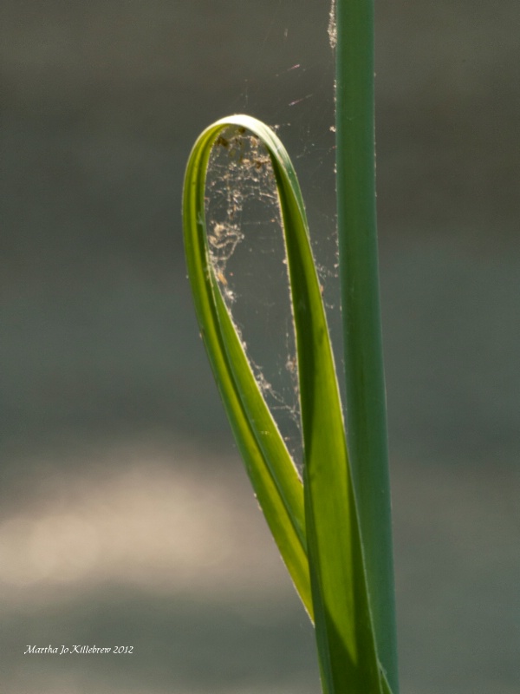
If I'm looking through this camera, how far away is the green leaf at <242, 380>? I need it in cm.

About 30.8 cm

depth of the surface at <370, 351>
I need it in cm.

About 29.3 cm

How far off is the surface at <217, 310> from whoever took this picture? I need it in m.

About 0.309 m

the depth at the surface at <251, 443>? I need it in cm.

About 30.6 cm

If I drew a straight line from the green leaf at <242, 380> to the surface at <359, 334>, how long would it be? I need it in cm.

About 3.4 cm

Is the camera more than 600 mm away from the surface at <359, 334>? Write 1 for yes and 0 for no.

0

